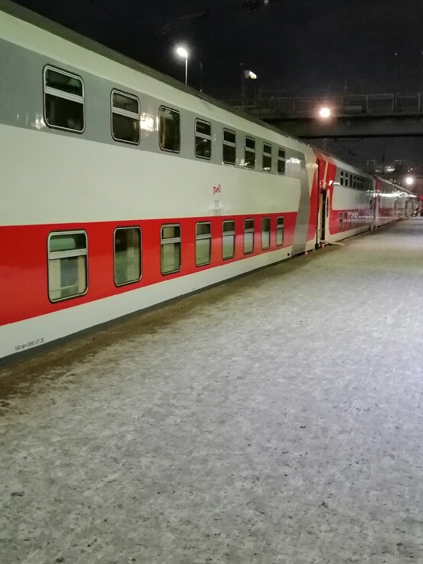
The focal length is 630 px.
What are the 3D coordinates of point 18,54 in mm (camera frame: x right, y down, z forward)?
(-1798, -2112, 5861)

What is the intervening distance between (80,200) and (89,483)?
12.2ft

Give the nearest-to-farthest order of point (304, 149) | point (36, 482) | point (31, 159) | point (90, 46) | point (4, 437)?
1. point (36, 482)
2. point (4, 437)
3. point (31, 159)
4. point (90, 46)
5. point (304, 149)

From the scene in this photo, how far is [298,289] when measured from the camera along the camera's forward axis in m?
12.6

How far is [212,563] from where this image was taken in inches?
125

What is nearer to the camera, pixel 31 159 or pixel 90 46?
pixel 31 159

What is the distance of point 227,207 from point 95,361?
5.80 metres

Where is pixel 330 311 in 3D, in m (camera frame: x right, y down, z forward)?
(1.94, 0.48, 10.19)

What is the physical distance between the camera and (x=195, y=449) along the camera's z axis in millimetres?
4623

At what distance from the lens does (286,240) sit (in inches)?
685

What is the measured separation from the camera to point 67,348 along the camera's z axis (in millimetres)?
7610

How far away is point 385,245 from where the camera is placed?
24.7 metres

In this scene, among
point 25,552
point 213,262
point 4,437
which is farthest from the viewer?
point 213,262

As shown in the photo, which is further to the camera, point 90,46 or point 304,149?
point 304,149

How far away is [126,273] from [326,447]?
14.0ft

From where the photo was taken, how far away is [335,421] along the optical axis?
17.2 feet

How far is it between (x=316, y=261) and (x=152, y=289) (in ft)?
32.7

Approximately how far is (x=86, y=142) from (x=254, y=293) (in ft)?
19.0

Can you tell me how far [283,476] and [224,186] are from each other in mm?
8225

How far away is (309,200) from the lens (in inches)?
769

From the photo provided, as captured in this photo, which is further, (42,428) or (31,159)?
(31,159)

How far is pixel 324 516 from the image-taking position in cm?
367

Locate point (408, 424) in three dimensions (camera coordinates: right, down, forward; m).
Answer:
(1.62, 1.18, 5.16)
